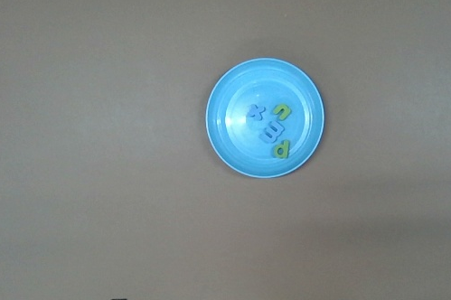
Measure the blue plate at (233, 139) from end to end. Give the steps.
True span ≈ 20.2 cm
Edges: (264, 58), (264, 178)
Span in the image = 178 - 58 = 120 px
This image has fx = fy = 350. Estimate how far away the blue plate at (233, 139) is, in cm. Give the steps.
Distance = focal length * true span / span in the image = 350 * 20.2 / 120 = 58.9 cm
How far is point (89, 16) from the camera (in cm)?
60.4
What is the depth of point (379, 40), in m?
0.592
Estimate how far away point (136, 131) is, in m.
0.626
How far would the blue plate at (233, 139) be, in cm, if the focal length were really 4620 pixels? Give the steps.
Distance = focal length * true span / span in the image = 4620 * 20.2 / 120 = 777.7 cm
